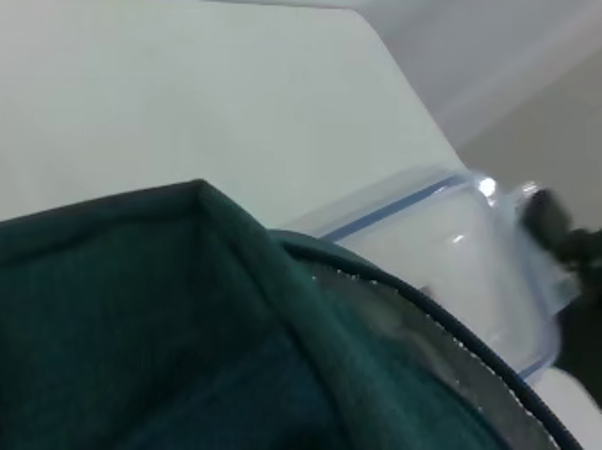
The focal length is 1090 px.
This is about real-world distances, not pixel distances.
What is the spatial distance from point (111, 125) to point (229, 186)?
0.287 ft

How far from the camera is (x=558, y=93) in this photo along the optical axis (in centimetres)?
162.3

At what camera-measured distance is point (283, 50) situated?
0.777 meters

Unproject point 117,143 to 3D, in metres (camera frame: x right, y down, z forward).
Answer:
(-0.098, -0.044, 0.576)

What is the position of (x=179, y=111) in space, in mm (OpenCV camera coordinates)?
(-72, -67, 639)

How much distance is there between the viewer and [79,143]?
21.74 inches

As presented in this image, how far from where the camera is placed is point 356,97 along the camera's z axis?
2.716 ft

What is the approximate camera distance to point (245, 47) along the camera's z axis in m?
0.740

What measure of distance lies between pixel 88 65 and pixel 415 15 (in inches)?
19.12

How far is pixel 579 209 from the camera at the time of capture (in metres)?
1.650

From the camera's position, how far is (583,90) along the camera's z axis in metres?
1.609

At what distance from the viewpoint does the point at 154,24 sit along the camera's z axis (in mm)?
669

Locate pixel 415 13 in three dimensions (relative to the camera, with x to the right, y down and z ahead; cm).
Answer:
(10.3, -19.3, 100.8)

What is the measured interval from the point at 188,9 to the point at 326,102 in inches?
5.15

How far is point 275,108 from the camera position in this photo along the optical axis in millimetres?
727

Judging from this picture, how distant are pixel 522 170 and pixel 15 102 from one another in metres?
1.231
